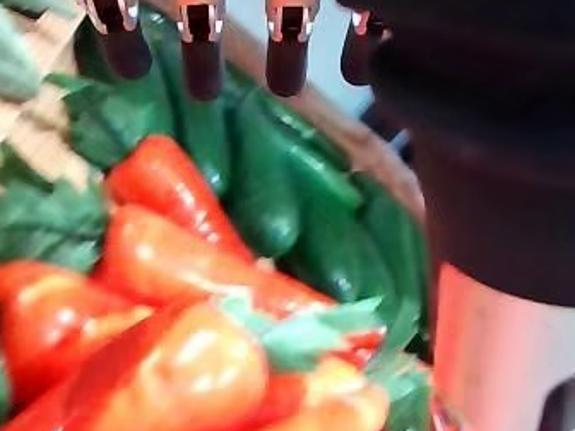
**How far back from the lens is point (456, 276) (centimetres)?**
Measured from the camera, point (456, 276) is 7.3 cm away.

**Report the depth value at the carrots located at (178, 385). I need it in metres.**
The z-distance from the camera to the carrots located at (178, 385) is 0.093 m.

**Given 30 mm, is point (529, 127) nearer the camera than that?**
Nope

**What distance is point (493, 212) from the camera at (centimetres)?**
Point (493, 212) sits 6.4 cm from the camera.

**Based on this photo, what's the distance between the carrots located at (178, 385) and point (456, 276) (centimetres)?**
Going straight from the carrots located at (178, 385) to point (456, 276) covers 5.2 cm.

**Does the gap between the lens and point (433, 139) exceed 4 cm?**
Yep

